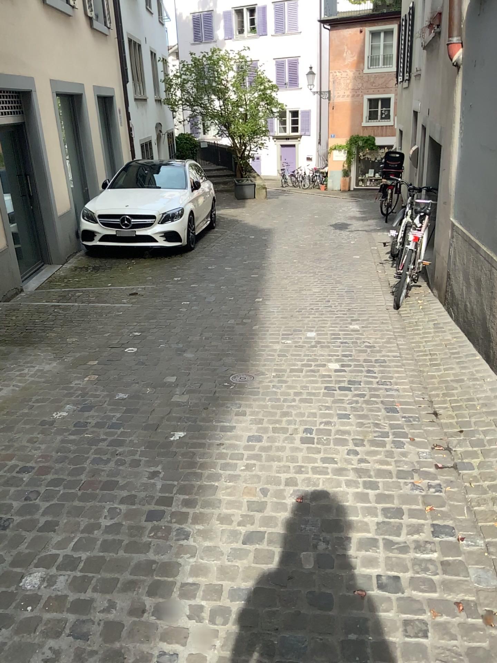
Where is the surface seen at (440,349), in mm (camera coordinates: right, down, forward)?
(1464, 193, 4188)

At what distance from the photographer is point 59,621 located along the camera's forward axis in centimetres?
191

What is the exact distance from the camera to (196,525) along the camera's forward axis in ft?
7.75

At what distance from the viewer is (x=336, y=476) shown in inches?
106

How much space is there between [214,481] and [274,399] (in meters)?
0.98

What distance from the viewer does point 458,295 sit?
4566 mm

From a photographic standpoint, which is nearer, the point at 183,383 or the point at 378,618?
the point at 378,618

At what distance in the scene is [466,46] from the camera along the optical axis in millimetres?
4254

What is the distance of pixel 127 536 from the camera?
2.31 metres

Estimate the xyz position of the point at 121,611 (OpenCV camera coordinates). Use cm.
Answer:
(-44, 101, 194)

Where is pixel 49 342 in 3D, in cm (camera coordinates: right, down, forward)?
(-170, 15, 472)

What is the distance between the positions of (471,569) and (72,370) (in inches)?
118

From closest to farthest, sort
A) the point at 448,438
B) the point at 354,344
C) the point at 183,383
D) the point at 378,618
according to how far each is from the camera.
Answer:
the point at 378,618, the point at 448,438, the point at 183,383, the point at 354,344

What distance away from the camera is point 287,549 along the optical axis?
7.28 feet

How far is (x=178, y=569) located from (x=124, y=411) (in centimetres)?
145

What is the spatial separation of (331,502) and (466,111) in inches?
134

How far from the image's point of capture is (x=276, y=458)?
2863mm

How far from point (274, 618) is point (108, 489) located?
1.07m

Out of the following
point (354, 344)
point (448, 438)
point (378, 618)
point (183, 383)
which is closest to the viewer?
point (378, 618)

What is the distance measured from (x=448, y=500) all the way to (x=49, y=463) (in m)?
1.97

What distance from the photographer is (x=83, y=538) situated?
2301 mm
